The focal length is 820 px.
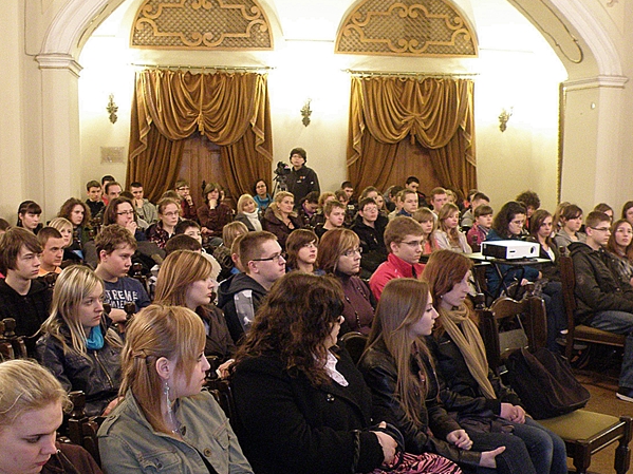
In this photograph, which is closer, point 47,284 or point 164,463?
point 164,463

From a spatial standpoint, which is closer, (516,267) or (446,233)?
(516,267)

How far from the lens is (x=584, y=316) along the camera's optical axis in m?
5.46

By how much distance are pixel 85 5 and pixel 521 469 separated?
5.90 meters

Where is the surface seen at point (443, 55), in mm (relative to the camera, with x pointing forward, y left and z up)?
(12544, -1922, 2751)

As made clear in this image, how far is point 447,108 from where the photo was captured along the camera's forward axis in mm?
12568

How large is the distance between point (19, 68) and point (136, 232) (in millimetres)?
1691

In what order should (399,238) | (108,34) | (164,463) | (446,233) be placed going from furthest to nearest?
(108,34) → (446,233) → (399,238) → (164,463)

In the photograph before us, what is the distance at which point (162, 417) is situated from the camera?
2.11 meters

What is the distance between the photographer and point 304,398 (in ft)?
7.84

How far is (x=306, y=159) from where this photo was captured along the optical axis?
1237 centimetres

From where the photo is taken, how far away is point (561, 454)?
2970 mm

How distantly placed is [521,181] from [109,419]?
38.3 feet

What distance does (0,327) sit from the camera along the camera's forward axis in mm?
2871

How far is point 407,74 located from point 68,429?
1094 cm

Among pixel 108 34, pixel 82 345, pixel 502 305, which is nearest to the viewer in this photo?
pixel 82 345

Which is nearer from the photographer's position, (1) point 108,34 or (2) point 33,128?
(2) point 33,128

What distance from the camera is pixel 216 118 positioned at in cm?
1187

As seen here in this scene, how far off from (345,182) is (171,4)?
11.4 ft

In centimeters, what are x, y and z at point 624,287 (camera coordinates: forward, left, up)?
(557, -209, -35)

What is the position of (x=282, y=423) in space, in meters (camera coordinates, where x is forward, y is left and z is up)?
(2.30, 0.09, -0.53)

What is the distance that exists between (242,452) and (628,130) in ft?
23.3

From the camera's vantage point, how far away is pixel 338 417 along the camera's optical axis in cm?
246
